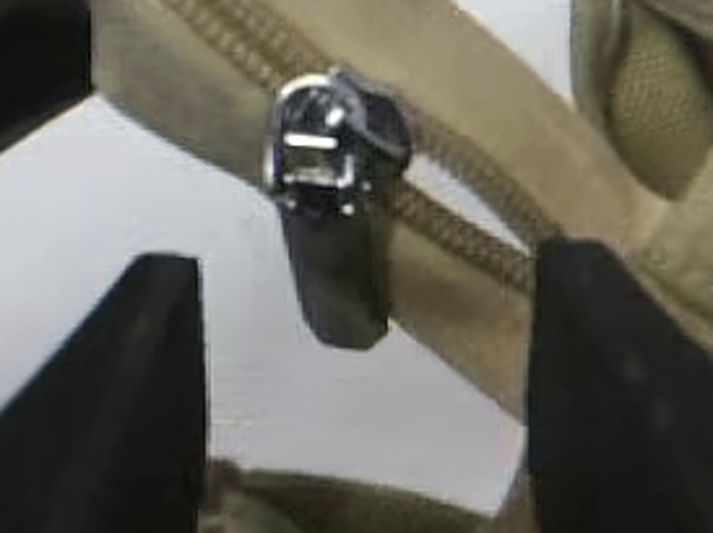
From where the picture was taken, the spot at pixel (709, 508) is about 7.9 cm away.
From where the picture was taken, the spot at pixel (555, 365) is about 10.9 cm away.
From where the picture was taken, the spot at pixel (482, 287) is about 12.9 cm away.
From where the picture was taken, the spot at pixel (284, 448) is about 34.5 cm away.
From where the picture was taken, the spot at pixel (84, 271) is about 39.1 cm away.
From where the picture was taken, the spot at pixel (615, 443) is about 9.2 cm away.
